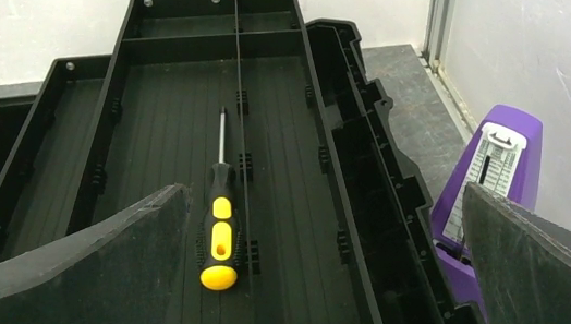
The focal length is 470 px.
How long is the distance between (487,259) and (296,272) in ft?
0.49

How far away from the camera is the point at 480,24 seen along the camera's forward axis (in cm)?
61.8

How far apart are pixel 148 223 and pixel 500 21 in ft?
1.87

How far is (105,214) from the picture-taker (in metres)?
0.29

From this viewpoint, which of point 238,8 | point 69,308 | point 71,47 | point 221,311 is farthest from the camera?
point 71,47

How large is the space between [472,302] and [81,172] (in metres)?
0.24

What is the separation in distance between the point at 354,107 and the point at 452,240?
0.14 m

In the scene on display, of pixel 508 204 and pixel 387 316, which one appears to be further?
pixel 387 316

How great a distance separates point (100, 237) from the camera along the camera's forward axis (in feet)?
0.34

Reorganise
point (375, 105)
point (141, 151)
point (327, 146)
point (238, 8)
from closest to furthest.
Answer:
1. point (327, 146)
2. point (141, 151)
3. point (375, 105)
4. point (238, 8)

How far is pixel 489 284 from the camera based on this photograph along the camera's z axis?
4.79 inches

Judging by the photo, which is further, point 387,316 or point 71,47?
point 71,47

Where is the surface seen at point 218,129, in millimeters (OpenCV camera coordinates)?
(-48, -24, 345)

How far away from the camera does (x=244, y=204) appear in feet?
0.87

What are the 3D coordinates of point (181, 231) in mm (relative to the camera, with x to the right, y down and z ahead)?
(-31, 21, 149)

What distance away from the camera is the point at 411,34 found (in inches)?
30.37

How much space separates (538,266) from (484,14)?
1.962 feet

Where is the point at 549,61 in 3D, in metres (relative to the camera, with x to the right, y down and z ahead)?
(0.282, -0.107, 0.474)

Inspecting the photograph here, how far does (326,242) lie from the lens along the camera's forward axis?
0.27m

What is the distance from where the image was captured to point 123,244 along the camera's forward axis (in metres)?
0.11

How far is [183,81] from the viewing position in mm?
390

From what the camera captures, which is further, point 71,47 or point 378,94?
point 71,47

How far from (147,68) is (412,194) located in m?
0.24
